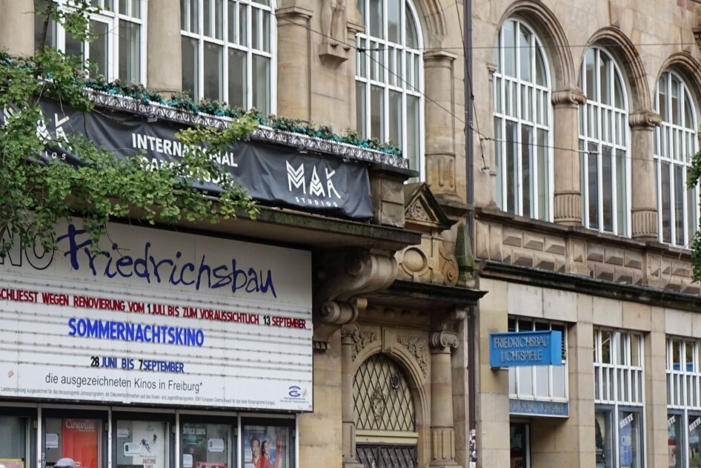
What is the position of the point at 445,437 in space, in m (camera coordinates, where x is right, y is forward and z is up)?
(1.52, 29.44, -3.24)

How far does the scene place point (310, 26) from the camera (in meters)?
27.2

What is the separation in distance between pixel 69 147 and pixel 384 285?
9961mm

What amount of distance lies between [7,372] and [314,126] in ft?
19.6

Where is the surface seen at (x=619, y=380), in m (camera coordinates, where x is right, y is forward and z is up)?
(4.87, 33.73, -2.67)

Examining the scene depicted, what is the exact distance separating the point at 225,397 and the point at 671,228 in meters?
14.0

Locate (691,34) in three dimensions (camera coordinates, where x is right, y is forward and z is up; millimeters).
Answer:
(6633, 36600, 3869)

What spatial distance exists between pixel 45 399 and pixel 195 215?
4.68 metres

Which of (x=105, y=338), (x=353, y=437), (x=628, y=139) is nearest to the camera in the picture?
(x=105, y=338)

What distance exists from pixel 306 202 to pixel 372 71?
5.15m

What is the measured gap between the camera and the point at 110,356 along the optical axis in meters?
23.0

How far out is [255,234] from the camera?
82.4 ft

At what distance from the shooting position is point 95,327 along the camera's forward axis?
74.8ft

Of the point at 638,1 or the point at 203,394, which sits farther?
the point at 638,1

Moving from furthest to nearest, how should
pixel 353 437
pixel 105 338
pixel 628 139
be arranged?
pixel 628 139 > pixel 353 437 > pixel 105 338

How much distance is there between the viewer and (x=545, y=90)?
3292 centimetres

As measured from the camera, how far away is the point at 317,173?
971 inches

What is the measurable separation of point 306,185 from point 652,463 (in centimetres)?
1247

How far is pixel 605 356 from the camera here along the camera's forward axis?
33.5 metres

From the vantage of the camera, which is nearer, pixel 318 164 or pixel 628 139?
pixel 318 164

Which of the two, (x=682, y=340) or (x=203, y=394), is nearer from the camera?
(x=203, y=394)

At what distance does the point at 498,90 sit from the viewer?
31.6m

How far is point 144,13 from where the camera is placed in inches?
975
